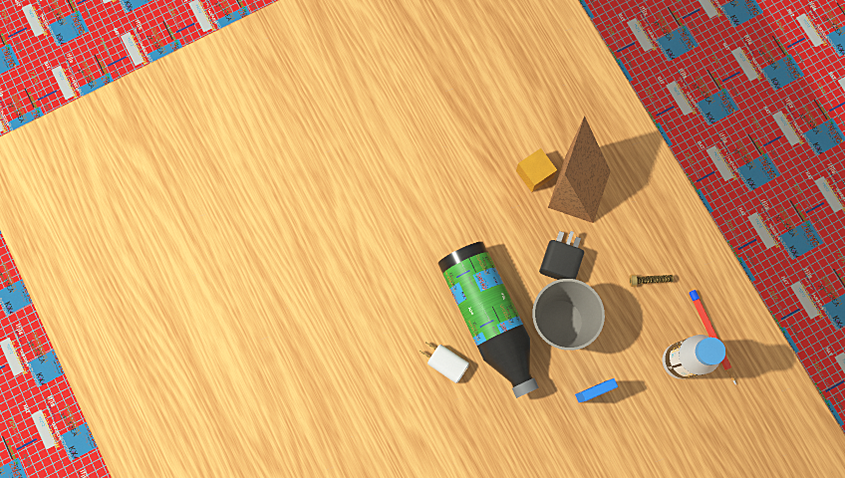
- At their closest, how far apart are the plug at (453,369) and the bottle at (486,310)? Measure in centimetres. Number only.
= 1.8
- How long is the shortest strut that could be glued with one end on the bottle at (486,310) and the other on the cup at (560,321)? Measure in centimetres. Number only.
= 1.2
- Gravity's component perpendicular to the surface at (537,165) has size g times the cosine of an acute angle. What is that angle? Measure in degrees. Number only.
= 0
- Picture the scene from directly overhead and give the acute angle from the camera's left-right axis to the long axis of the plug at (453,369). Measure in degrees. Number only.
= 34
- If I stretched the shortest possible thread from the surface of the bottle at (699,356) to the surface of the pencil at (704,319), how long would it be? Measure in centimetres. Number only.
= 2.2
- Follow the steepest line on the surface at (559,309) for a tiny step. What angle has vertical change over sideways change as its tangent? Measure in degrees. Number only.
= 0
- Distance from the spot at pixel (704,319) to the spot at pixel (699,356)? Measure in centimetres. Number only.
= 14.5
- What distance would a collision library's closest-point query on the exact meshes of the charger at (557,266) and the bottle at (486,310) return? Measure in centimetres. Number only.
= 5.1
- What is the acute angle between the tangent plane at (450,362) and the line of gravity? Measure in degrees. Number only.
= 89
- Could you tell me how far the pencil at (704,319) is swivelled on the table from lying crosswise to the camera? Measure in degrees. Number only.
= 68
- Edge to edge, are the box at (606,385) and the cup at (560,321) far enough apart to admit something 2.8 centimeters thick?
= Yes.
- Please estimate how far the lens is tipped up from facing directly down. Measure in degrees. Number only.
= 12
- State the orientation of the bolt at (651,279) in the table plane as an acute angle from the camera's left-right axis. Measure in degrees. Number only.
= 3
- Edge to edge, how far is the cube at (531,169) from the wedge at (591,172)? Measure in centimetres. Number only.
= 0.5
